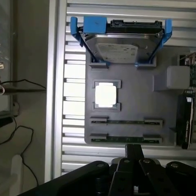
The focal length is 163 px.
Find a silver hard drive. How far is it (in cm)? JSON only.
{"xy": [120, 47], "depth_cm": 23.0}
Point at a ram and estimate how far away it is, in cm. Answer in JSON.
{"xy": [125, 139], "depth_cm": 34.1}
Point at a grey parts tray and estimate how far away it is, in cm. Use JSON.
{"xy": [129, 82], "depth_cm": 33.8}
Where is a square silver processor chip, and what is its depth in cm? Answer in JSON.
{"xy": [106, 94], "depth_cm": 32.7}
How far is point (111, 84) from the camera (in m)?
0.328
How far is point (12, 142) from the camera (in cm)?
123.9
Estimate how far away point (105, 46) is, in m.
0.228
